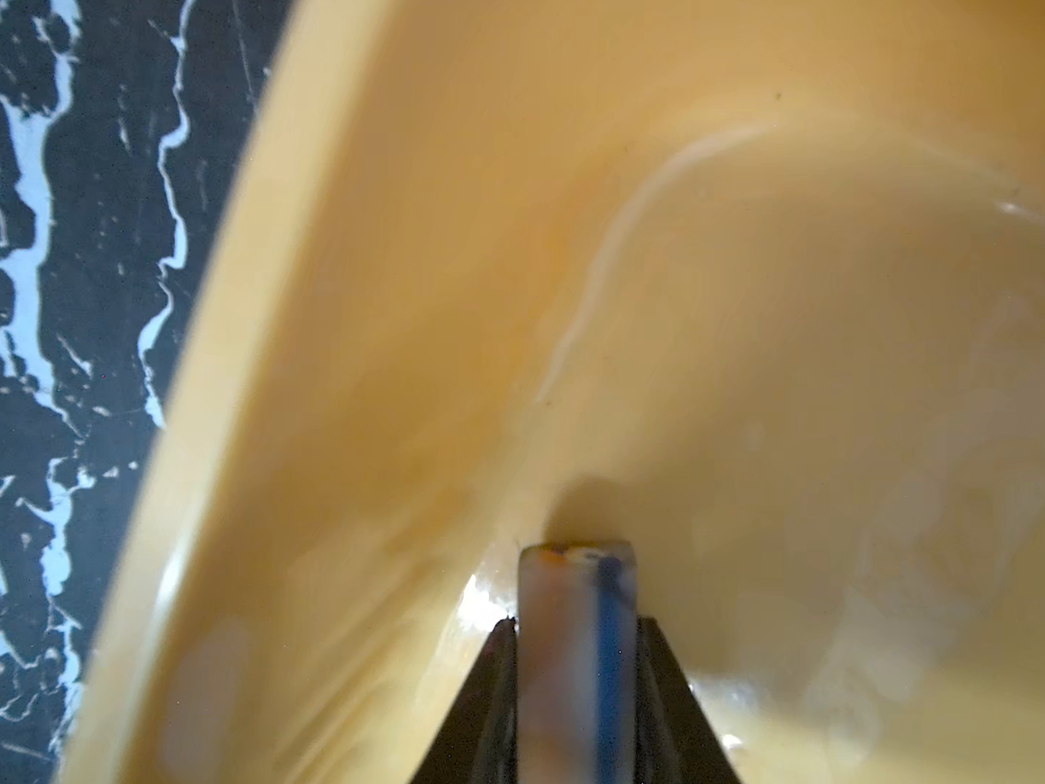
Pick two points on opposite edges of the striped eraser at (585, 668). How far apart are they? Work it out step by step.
Real span ≈ 1.9 cm
Opposite edges: (517, 668), (634, 669)
Span in the image = √((634 - 517)² + (669 - 668)²) = 117 px
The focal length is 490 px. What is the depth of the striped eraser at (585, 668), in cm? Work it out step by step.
Distance from the camera = focal length × real span / span in the image = 490 × 1.9 / 117 = 8.0 cm
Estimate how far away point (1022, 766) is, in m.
0.090
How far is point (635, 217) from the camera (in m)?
0.086
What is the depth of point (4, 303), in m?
0.115
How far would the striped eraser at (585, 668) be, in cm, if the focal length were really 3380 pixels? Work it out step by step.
Distance from the camera = focal length × real span / span in the image = 3380 × 1.9 / 117 = 54.9 cm
